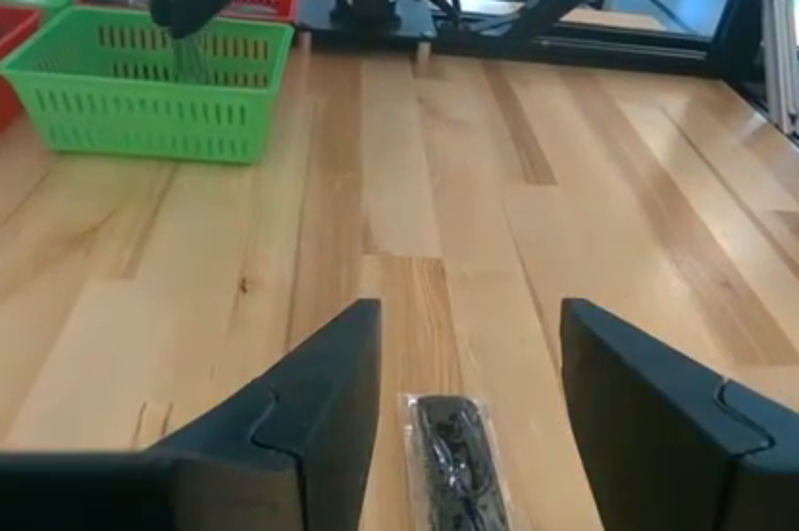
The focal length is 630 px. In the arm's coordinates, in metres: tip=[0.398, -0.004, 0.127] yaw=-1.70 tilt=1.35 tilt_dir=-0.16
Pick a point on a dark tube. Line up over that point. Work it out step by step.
Dark tube: pixel (455, 449)
Spot straight below the gripper: below the image
Offset right in the image ~ 0.016 m
Offset up in the image ~ 0.075 m
Image right, in the arm's axes = (cos(yaw), sin(yaw)) = (cos(-1.70), sin(-1.70)) = (-0.129, -0.992)
Image up, in the arm's axes = (-sin(yaw), cos(yaw)) = (0.992, -0.129)
Move = offset right * image right + offset up * image up = 0.016 * (-0.129, -0.992) + 0.075 * (0.992, -0.129) = (0.072, -0.026) m
Goal = tip + move = (0.398, -0.004) + (0.072, -0.026) = (0.470, -0.030) m
Distance to move = sqrt(0.072**2 + (-0.026)**2) = 0.077 m
Lined up to begin with (within 0.02 m)? 0.077 >= 0.02, so no
